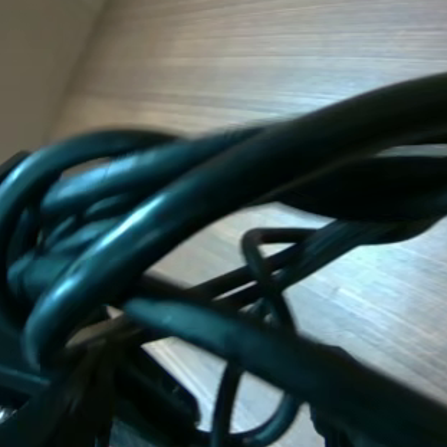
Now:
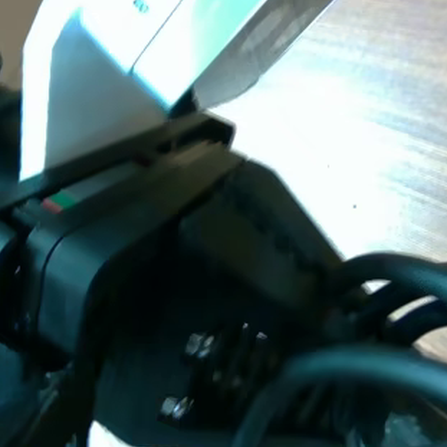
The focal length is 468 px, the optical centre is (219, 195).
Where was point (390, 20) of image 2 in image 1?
[337, 22]
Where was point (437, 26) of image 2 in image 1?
[377, 18]
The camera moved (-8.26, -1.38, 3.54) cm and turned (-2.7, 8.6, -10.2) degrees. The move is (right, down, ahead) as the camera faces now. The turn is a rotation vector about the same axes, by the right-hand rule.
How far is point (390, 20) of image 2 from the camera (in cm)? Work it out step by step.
In image 1: (337, 22)
Lens distortion: small
Without the rotation = (337, 22) rotated by (2.7, -8.6, 10.2) degrees = (296, 20)
Parallax in x = 296 - 390 = -94 px
Pixels from centre = 296 - 219 = 77 px
Depth = (focal length × move right - pixels from centre × move ahead) / parallax = (468 × (-8.26) - 77 × 3.54) / (-94) = (-3865.68 - 272.58) / (-94) = -4138.26 / (-94) = 44.0 cm
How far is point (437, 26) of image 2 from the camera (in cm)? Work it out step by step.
In image 1: (377, 18)
Lens distortion: small
Without the rotation = (377, 18) rotated by (2.7, -8.6, 10.2) degrees = (334, 25)
Parallax in x = 334 - 437 = -103 px
Pixels from centre = 334 - 219 = 115 px
Depth = (focal length × move right - pixels from centre × move ahead) / parallax = (468 × (-8.26) - 115 × 3.54) / (-103) = (-3865.68 - 407.1) / (-103) = -4272.78 / (-103) = 41.5 cm
